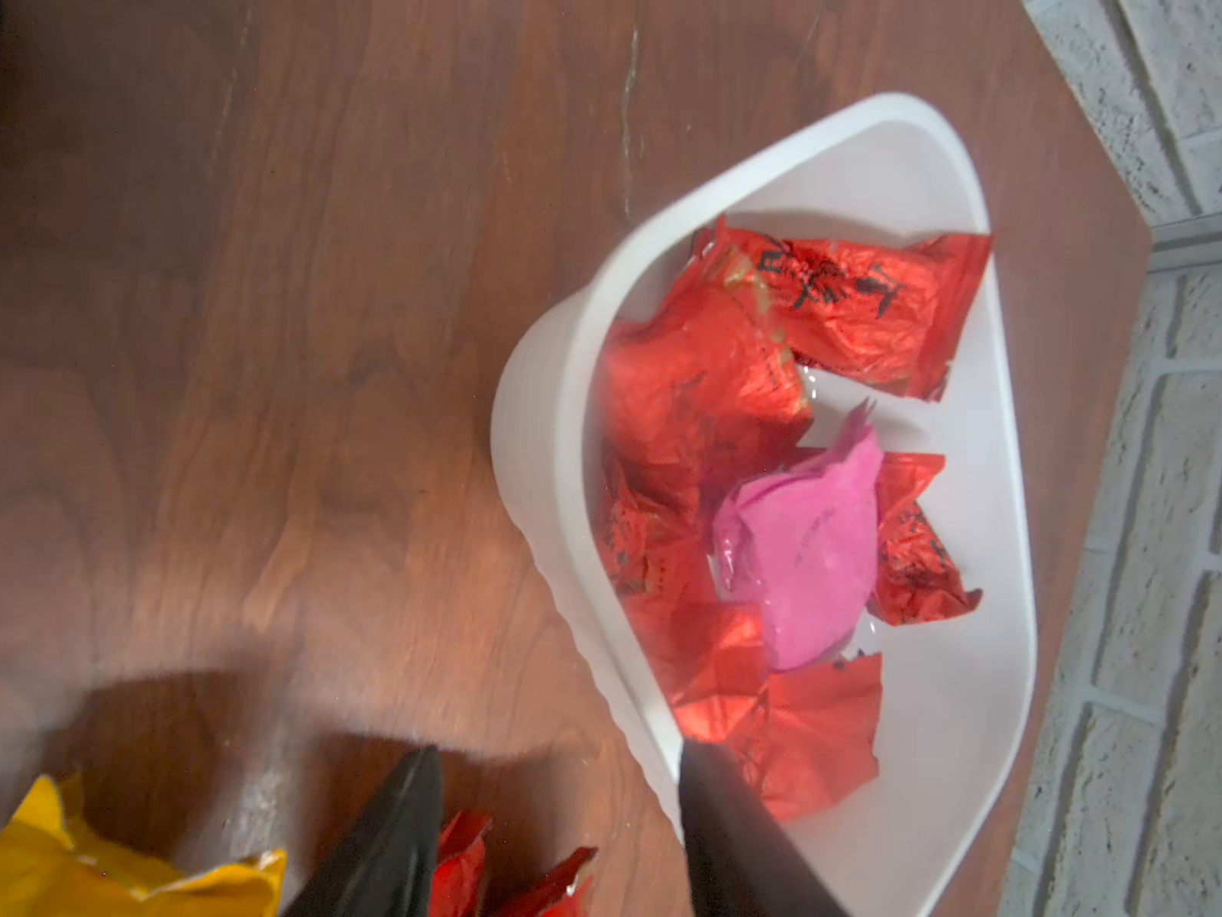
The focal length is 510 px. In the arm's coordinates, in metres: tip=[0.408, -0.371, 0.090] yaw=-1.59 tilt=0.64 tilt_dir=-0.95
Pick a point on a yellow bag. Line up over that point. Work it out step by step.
Yellow bag: pixel (49, 870)
Spot straight below the gripper: (446, 628)
Error right in the picture: about -0.086 m
Error up in the picture: about -0.022 m
Picture right, in the arm's axes = (cos(yaw), sin(yaw)) = (cos(-1.59), sin(-1.59)) = (-0.019, -1.000)
Picture up, in the arm's axes = (-sin(yaw), cos(yaw)) = (1.000, -0.019)
Move = error right * picture right + error up * picture up = -0.086 * (-0.019, -1.000) + (-0.022) * (1.000, -0.019) = (-0.020, 0.086) m
Goal = tip + move = (0.408, -0.371) + (-0.020, 0.086) = (0.388, -0.285) m
Length of the move = sqrt((-0.020)^2 + 0.086^2) = 0.088 m
Lined up before moving (within 0.02 m)? 0.088 >= 0.02, so no
